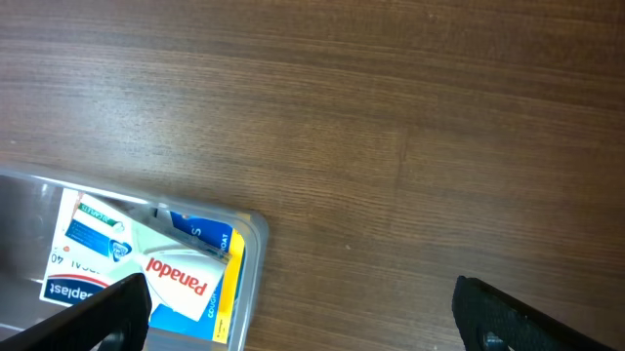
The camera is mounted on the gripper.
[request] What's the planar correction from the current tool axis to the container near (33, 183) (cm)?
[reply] Left: 27.4 centimeters, down: 6.6 centimeters.
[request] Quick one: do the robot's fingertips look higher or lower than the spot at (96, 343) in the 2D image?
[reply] Higher.
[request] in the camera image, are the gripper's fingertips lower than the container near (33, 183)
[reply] Yep.
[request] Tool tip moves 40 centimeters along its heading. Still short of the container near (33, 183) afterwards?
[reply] Nope.
